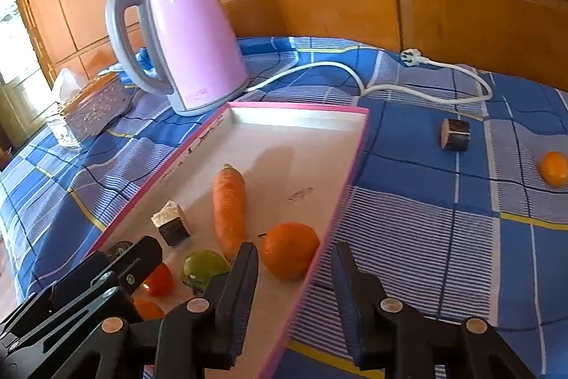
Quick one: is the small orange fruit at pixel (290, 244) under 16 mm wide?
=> no
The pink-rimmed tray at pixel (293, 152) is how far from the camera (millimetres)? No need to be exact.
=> The camera is 307 mm from the pink-rimmed tray at pixel (293, 152).
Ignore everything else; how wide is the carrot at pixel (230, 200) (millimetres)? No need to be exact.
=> Approximately 26 mm.
